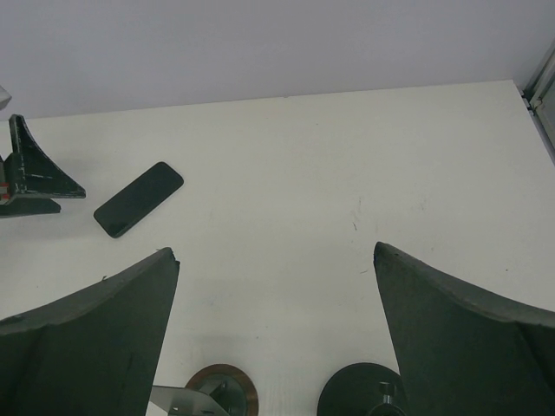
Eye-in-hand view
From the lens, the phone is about 55.2cm away.
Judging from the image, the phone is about 14.5cm long.
